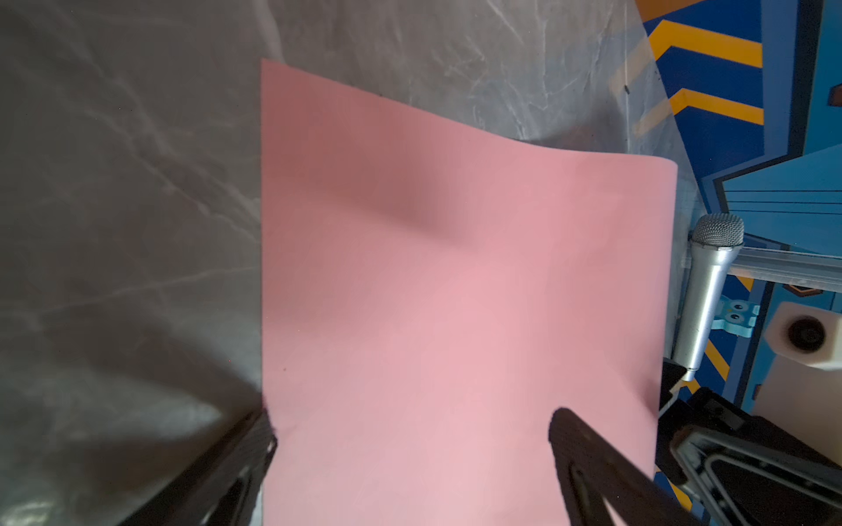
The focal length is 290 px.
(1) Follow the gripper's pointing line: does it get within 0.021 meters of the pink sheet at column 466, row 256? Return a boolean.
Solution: False
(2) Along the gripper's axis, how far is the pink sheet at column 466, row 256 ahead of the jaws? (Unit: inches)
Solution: 2.4 inches
